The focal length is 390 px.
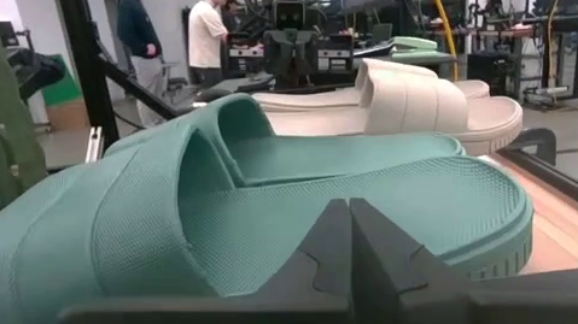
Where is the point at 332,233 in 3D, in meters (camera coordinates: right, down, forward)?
(0.009, 0.015, 0.082)

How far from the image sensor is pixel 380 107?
28.2 centimetres

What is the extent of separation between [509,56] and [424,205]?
504.9 centimetres

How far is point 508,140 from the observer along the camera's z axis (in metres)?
0.291

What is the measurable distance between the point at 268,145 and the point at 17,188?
0.185 m

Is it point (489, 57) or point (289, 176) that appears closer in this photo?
point (289, 176)

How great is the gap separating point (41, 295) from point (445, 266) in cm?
10.9

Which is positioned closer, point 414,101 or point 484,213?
point 484,213

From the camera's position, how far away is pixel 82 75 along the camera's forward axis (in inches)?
28.11

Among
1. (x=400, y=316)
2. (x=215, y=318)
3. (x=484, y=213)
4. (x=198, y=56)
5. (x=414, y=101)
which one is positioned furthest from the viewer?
(x=198, y=56)

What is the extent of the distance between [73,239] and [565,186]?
1.970 feet

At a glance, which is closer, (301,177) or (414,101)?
(301,177)

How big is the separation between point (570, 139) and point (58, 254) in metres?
3.782

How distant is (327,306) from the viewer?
0.035 metres

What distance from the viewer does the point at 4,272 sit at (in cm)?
11.9

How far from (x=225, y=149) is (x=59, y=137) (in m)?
5.731

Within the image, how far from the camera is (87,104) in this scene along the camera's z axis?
28.88 inches

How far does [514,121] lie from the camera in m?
0.295

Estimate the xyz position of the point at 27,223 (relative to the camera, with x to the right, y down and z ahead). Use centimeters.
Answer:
(-8.8, 2.1, 13.7)

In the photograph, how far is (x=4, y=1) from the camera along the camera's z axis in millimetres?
4907

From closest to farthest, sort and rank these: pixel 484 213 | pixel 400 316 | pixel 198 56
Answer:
pixel 400 316, pixel 484 213, pixel 198 56

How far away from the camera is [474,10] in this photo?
4682 mm

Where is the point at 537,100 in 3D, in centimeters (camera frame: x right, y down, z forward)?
(268.1, -66.1, 400.7)
